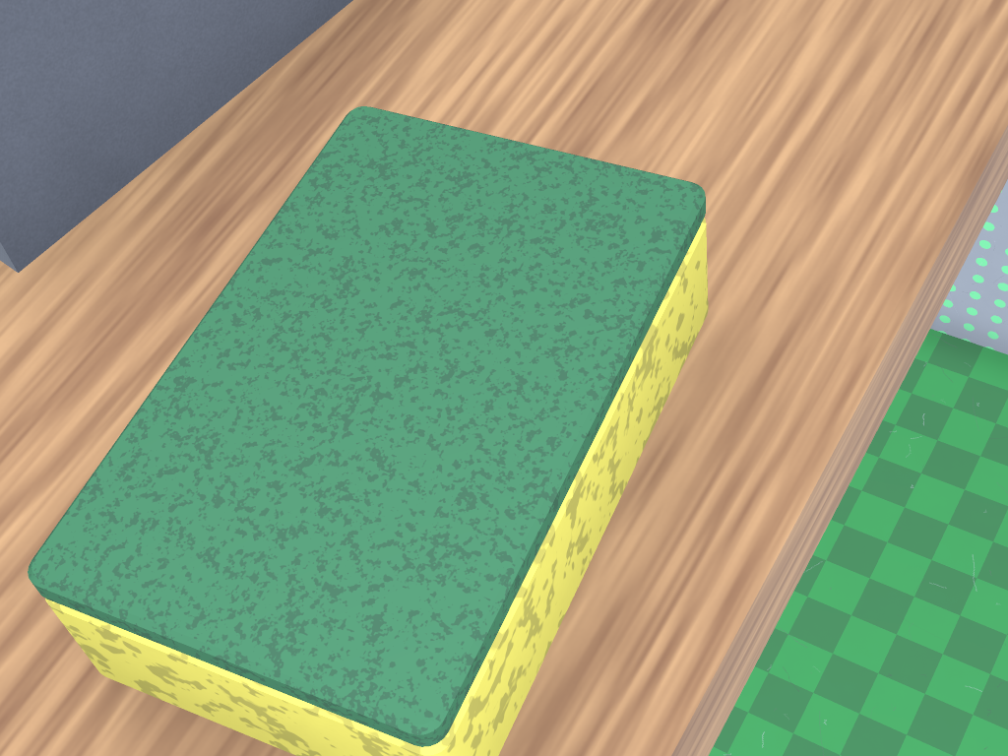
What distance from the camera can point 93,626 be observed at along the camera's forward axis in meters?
0.231

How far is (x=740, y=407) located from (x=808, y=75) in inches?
3.51

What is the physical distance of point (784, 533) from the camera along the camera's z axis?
10.07 inches

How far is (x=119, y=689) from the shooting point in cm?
25.2

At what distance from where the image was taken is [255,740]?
243 mm

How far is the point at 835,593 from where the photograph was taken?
124.2 centimetres

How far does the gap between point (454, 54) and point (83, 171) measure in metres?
0.087

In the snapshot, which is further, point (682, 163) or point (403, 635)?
point (682, 163)

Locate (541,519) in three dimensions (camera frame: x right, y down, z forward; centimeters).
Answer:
(0.6, 2.1, 22.3)

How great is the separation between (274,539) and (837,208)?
0.137m

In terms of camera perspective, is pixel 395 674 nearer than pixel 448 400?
Yes

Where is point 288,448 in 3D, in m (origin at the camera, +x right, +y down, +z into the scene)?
(-0.034, 0.011, 0.235)

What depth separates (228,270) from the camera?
1.009 feet

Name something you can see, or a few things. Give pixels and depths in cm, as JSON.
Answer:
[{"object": "sponge", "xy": [389, 444], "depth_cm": 23.4}]

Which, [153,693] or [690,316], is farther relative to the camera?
[690,316]

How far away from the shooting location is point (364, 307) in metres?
0.251

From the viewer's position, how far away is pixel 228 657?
8.46 inches

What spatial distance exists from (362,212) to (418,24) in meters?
0.098
